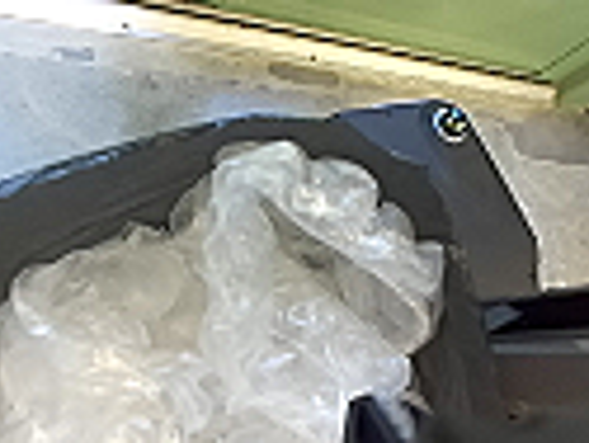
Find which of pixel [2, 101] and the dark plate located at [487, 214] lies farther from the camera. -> pixel [2, 101]
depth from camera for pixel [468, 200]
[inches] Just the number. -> 22
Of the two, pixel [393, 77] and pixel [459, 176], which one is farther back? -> pixel [393, 77]
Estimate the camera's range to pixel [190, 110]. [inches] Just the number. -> 31
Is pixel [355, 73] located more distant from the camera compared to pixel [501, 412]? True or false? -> true
